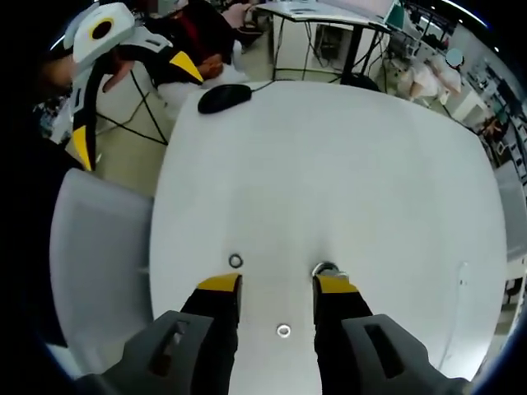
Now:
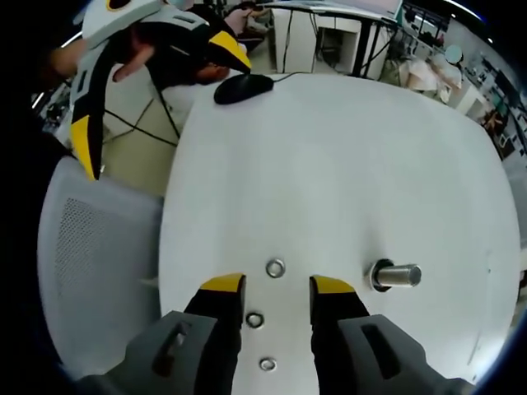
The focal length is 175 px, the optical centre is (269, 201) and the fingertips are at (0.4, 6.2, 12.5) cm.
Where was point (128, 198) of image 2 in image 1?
[123, 200]
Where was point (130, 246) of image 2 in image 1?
[125, 240]
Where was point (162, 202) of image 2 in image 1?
[152, 202]
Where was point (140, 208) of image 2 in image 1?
[132, 208]
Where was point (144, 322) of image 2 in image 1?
[135, 301]
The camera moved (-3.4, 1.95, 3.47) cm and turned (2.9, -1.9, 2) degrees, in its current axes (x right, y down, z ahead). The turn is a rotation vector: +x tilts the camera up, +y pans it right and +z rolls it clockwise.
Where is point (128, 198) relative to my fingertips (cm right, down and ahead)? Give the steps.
Same point in image 1: (123, 200)
Lens distortion: too large to triangulate
Depth ~ 17.0 cm
Right of the camera ~ -18.1 cm
Down from the camera ~ -0.3 cm
Offset = (right, down, depth) - fingertips = (-18.1, -0.3, 17.0) - (0.4, 6.2, 12.5) = (-18.5, -6.5, 4.5) cm
Between the fingers? no
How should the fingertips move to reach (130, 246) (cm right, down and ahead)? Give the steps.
Same point in image 1: (125, 240)
Lens distortion: too large to triangulate
Depth ~ 16.1 cm
Right of the camera ~ -17.3 cm
Down from the camera ~ 5.6 cm
Offset = (right, down, depth) - fingertips = (-17.3, 5.6, 16.1) - (0.4, 6.2, 12.5) = (-17.7, -0.6, 3.6) cm
Between the fingers? no
